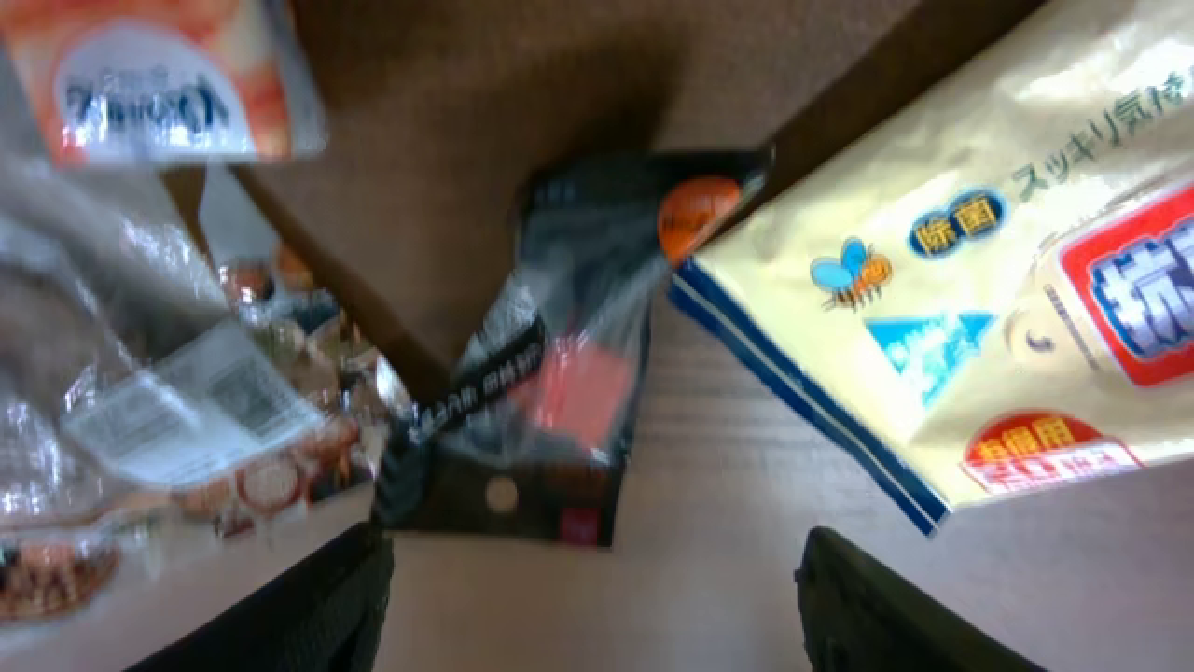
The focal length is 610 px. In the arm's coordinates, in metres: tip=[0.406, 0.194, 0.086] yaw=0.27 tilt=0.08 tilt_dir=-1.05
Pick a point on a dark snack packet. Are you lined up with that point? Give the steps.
Dark snack packet: pixel (541, 404)
Spot straight below the gripper: (588, 369)
Error right in the image ≈ -0.011 m
Error up in the image ≈ -0.011 m
Image right, in the arm's axes = (cos(yaw), sin(yaw)) = (cos(0.27), sin(0.27)) = (0.964, 0.267)
Image up, in the arm's axes = (-sin(yaw), cos(yaw)) = (-0.267, 0.964)
Move = error right × image right + error up × image up = -0.011 × (0.964, 0.267) + (-0.011) × (-0.267, 0.964) = (-0.008, -0.014) m
Target = tip + move = (0.406, 0.194) + (-0.008, -0.014) = (0.398, 0.180) m
Distance to move = √((-0.008)² + (-0.014)²) = 0.016 m
Lined up (within 0.02 m)? 0.016 < 0.02, so yes
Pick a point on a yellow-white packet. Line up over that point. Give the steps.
Yellow-white packet: pixel (971, 280)
Spot straight below the gripper: (588, 369)
Error right in the image ≈ 0.093 m
Error up in the image ≈ 0.018 m
Image right, in the arm's axes = (cos(yaw), sin(yaw)) = (cos(0.27), sin(0.27)) = (0.964, 0.267)
Image up, in the arm's axes = (-sin(yaw), cos(yaw)) = (-0.267, 0.964)
Move = error right × image right + error up × image up = 0.093 × (0.964, 0.267) + 0.018 × (-0.267, 0.964) = (0.085, 0.042) m
Target = tip + move = (0.406, 0.194) + (0.085, 0.042) = (0.491, 0.236) m
Distance to move = √(0.085² + 0.042²) = 0.095 m
Lined up before the move (within 0.02 m)? 0.095 ≥ 0.02, so no
